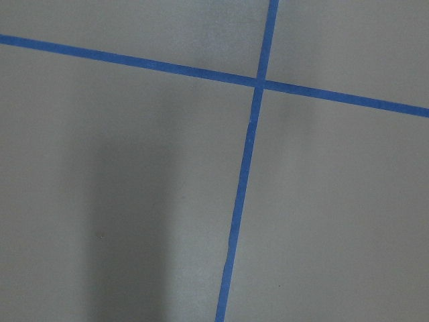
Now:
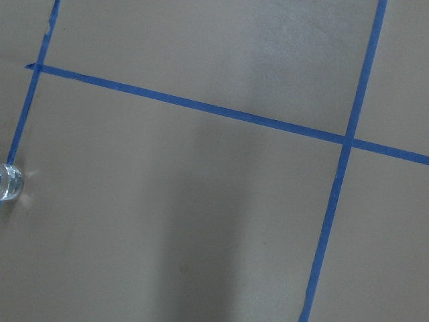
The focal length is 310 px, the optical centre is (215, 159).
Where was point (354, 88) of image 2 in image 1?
[262, 26]
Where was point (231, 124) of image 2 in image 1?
[135, 73]
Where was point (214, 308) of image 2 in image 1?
[136, 271]
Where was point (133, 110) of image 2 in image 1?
[20, 65]
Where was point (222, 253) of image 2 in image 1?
[140, 213]
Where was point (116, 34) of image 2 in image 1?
out of view
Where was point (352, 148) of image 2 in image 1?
[264, 90]
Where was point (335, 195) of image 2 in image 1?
[250, 140]
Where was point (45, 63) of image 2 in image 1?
out of view
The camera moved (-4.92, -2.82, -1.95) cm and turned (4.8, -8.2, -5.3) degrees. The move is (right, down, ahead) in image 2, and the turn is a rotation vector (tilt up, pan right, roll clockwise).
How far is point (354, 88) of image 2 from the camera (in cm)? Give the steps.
Same point in image 1: (262, 26)
Lens distortion: small
With the camera's turn undone = (262, 26) rotated by (-4.8, 8.2, 5.3) degrees = (318, 59)
Parallax in x = 318 − 354 = -36 px
Pixels from centre = 318 − 215 = 103 px
Depth = (focal length × move right − pixels from centre × move ahead) / parallax = (310 × (-4.92) − 103 × (-1.95)) / (-36) = (-1525.2 − (-200.85)) / (-36) = -1324.35 / (-36) = 36.8 cm
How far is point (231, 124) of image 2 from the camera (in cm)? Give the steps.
Same point in image 1: (135, 73)
Lens distortion: small
With the camera's turn undone = (135, 73) rotated by (-4.8, 8.2, 5.3) degrees = (189, 97)
Parallax in x = 189 − 231 = -42 px
Pixels from centre = 189 − 215 = -26 px
Depth = (focal length × move right − pixels from centre × move ahead) / parallax = (310 × (-4.92) − (-26) × (-1.95)) / (-42) = (-1525.2 − 50.7) / (-42) = -1575.9 / (-42) = 37.5 cm
